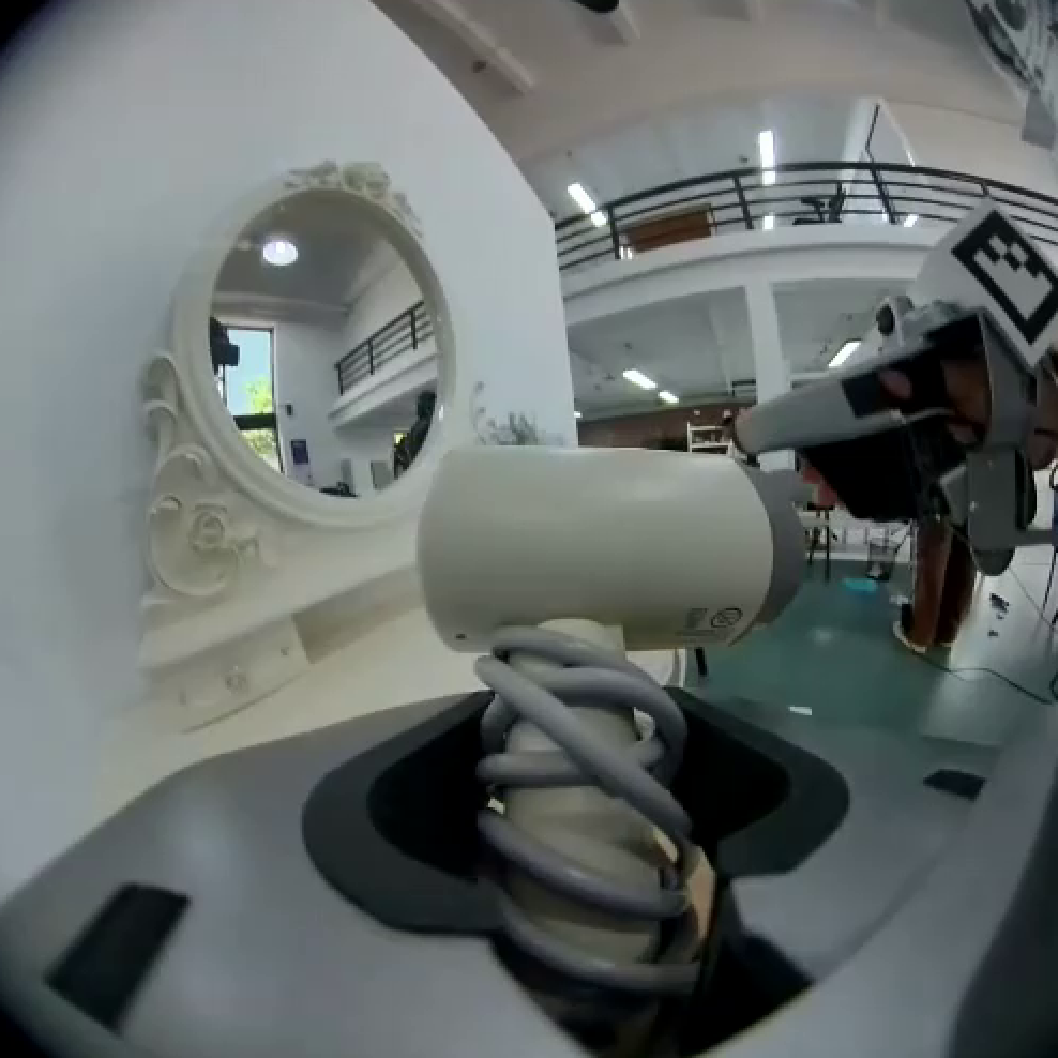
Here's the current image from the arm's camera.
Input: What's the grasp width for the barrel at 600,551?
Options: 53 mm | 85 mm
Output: 53 mm
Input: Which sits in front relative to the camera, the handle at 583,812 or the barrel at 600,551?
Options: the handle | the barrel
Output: the handle
